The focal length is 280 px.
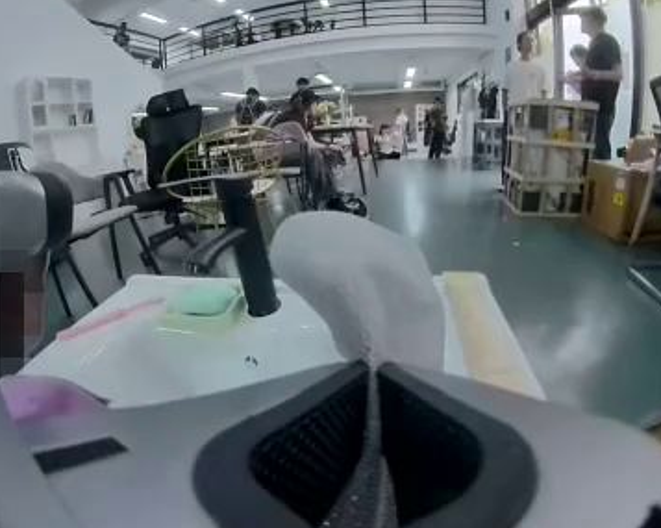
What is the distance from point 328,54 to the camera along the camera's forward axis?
4518 mm

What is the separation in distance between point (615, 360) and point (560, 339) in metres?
0.202

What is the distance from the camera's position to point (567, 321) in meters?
0.811

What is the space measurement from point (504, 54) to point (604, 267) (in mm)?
4562

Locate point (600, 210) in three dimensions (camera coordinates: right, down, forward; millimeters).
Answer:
(1770, -307, 1300)

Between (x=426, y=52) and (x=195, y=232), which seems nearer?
(x=195, y=232)

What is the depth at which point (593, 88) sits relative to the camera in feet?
3.832

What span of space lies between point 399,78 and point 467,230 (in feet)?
16.907

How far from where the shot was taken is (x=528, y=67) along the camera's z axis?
5.589 ft

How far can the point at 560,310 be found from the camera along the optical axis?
87.4 centimetres

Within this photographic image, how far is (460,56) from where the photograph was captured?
4233 millimetres

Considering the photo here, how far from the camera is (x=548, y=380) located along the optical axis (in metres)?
0.645

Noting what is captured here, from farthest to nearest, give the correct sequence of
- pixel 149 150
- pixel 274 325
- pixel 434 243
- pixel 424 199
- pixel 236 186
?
pixel 424 199
pixel 149 150
pixel 434 243
pixel 274 325
pixel 236 186

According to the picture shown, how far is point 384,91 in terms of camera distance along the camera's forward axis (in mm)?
5314

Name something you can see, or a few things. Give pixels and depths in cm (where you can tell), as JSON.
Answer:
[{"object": "towel", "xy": [358, 276]}, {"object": "railed mezzanine", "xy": [339, 17], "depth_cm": 426.1}]

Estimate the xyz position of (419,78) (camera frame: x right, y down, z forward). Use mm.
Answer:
(1821, -3996, 4999)

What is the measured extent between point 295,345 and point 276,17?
6.693m

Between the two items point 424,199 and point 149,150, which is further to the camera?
point 424,199
